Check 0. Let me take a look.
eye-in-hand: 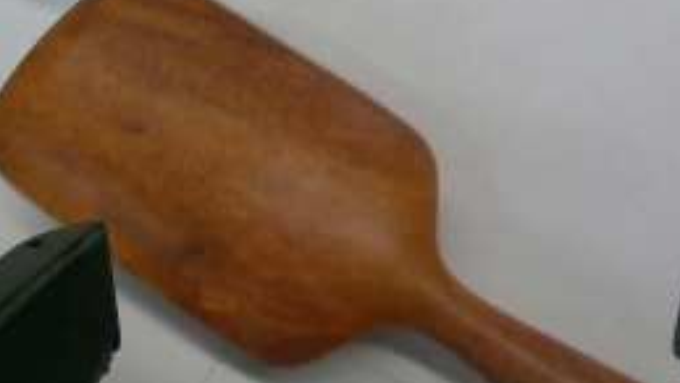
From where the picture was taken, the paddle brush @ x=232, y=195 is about 15.6 cm away.
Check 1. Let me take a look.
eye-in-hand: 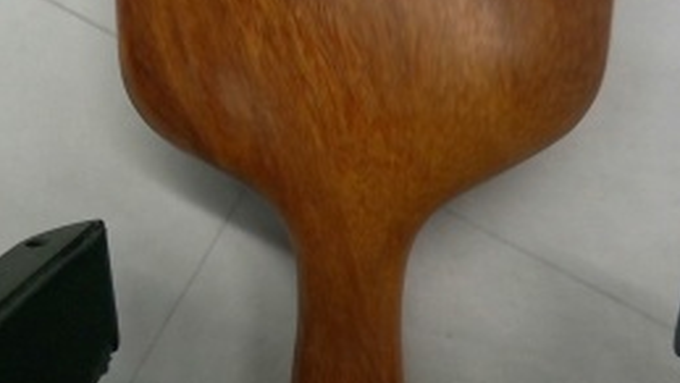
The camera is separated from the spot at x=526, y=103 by 7.8 cm.
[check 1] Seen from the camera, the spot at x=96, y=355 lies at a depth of 8.1 cm.
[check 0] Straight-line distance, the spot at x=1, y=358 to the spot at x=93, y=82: 11.7 cm.
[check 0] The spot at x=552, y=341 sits 15.6 cm from the camera.
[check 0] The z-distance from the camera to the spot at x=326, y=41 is 22.5 cm.
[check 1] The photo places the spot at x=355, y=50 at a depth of 7.4 cm.
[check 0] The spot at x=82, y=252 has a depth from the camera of 8.2 cm.
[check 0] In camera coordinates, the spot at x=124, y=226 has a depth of 15.7 cm.
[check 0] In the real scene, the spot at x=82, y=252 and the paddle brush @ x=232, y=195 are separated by 7.5 cm, point to point.
